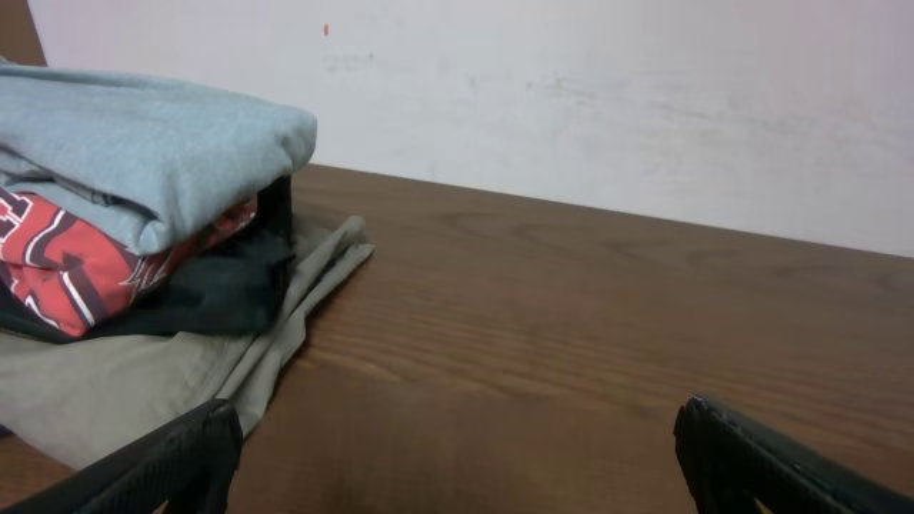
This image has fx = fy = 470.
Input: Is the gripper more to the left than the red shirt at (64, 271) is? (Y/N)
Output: N.
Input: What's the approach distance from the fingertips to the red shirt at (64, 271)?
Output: Approximately 128 millimeters.
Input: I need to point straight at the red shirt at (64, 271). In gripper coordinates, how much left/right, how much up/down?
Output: Left 194 millimeters; down 33 millimeters.
